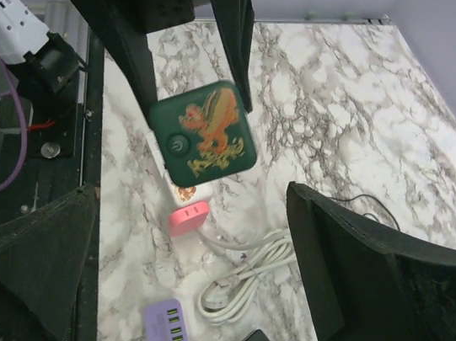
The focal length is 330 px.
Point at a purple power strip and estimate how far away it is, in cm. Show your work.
Position in the image: (166, 331)
Edge pixels: (146, 330), (185, 322)
Span in pixels = sqrt((185 - 146)^2 + (330 - 322)^2) = 40 px
True span: about 4.8 cm
Depth = focal length * true span / span in pixels = 330 * 4.8 / 40 = 39.6 cm
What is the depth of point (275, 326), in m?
0.450
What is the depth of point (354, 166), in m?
0.597
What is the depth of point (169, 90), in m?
0.636
